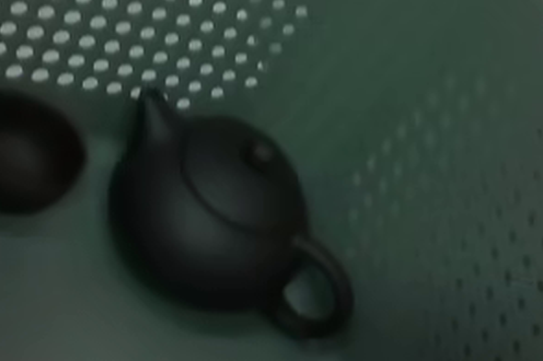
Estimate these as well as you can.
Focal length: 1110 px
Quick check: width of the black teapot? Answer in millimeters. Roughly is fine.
86
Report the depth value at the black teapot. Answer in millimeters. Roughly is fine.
397
